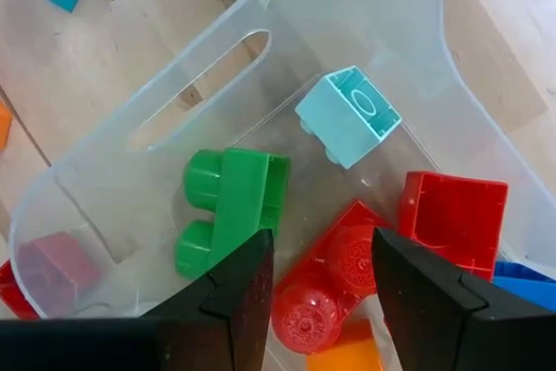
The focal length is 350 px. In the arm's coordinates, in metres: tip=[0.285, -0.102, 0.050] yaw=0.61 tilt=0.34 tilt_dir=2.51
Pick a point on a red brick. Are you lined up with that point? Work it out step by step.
Red brick: at (324, 286)
Where the gripper would land: (331, 231)
Error right in the picture ≈ -0.003 m
Error up in the picture ≈ -0.020 m
Picture right, in the arm's axes = (cos(yaw), sin(yaw)) = (cos(0.61), sin(0.61)) = (0.820, 0.573)
Picture up, in the arm's axes = (-sin(yaw), cos(yaw)) = (-0.573, 0.820)
Move = error right * picture right + error up * picture up = -0.003 * (0.820, 0.573) + (-0.020) * (-0.573, 0.820) = (0.009, -0.018) m
New position = tip + move = (0.285, -0.102) + (0.009, -0.018) = (0.294, -0.120) m
Length of the move = sqrt(0.009^2 + (-0.018)^2) = 0.02012 m
Lined up (within 0.02 m)? 0.02012 >= 0.02, so no
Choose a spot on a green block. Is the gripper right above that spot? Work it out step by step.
Green block: at (229, 207)
Where the gripper would land: (331, 231)
Error right in the picture ≈ -0.041 m
Error up in the picture ≈ 0.010 m
Picture right, in the arm's axes = (cos(yaw), sin(yaw)) = (cos(0.61), sin(0.61)) = (0.820, 0.573)
Picture up, in the arm's axes = (-sin(yaw), cos(yaw)) = (-0.573, 0.820)
Move = error right * picture right + error up * picture up = -0.041 * (0.820, 0.573) + 0.010 * (-0.573, 0.820) = (-0.039, -0.015) m
New position = tip + move = (0.285, -0.102) + (-0.039, -0.015) = (0.246, -0.117) m
Length of the move = sqrt((-0.039)^2 + (-0.015)^2) = 0.042 m
Lined up (within 0.02 m)? 0.042 >= 0.02, so no
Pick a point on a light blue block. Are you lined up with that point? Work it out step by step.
Light blue block: at (348, 115)
Where the gripper would land: (331, 231)
Error right in the picture ≈ 0.006 m
Error up in the picture ≈ 0.045 m
Picture right, in the arm's axes = (cos(yaw), sin(yaw)) = (cos(0.61), sin(0.61)) = (0.820, 0.573)
Picture up, in the arm's axes = (-sin(yaw), cos(yaw)) = (-0.573, 0.820)
Move = error right * picture right + error up * picture up = 0.006 * (0.820, 0.573) + 0.045 * (-0.573, 0.820) = (-0.021, 0.040) m
New position = tip + move = (0.285, -0.102) + (-0.021, 0.040) = (0.264, -0.062) m
Length of the move = sqrt((-0.021)^2 + 0.040^2) = 0.045 m
Lined up (within 0.02 m)? 0.045 >= 0.02, so no
